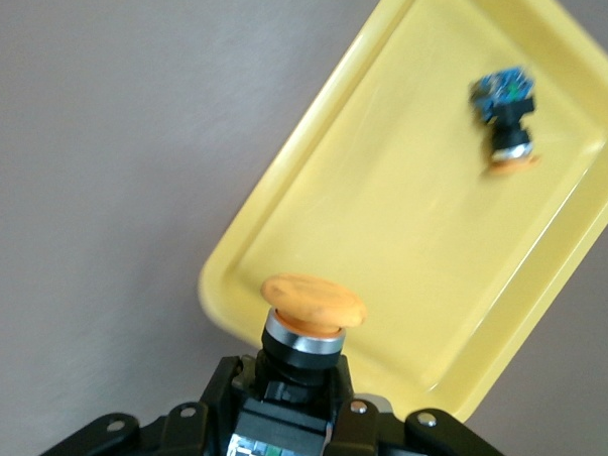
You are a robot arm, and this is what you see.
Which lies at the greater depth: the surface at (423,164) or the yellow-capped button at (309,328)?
the surface at (423,164)
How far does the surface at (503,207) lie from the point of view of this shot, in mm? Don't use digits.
three hundred thirty-eight millimetres
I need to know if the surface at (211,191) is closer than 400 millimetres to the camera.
yes
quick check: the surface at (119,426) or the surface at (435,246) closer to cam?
the surface at (119,426)
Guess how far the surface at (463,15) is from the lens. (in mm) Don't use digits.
three hundred four millimetres
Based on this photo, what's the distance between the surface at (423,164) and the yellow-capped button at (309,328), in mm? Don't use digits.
two hundred twenty-four millimetres
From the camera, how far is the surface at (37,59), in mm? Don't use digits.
two hundred sixty millimetres
